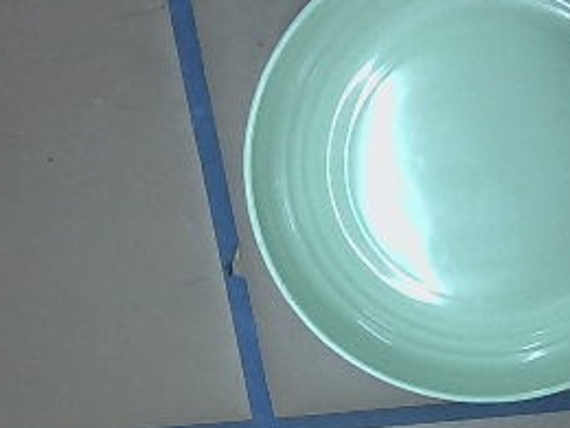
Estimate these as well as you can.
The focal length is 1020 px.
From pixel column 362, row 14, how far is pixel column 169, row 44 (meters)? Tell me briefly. Close to 0.084 m.
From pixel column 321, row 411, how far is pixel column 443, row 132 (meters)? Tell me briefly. Close to 0.148 m.
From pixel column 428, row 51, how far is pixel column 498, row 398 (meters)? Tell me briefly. Close to 0.156 m.
